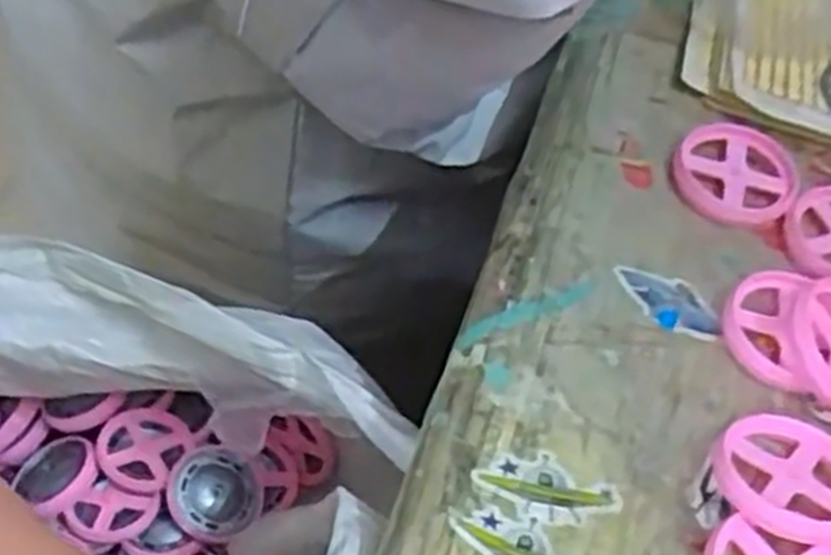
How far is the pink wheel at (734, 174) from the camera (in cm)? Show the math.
Edge pixels: (670, 174), (797, 175)
Real size ~ 6.8 cm
Apparent size = sqrt((797 - 670)**2 + (175 - 174)**2) = 127 px
Focal length ~ 1000 px
Depth = focal length * real size / apparent size = 1000 * 6.8 / 127 = 53.5 cm
